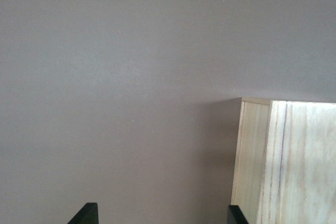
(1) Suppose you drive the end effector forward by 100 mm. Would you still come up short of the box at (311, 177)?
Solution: Yep
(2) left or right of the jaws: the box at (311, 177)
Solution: right
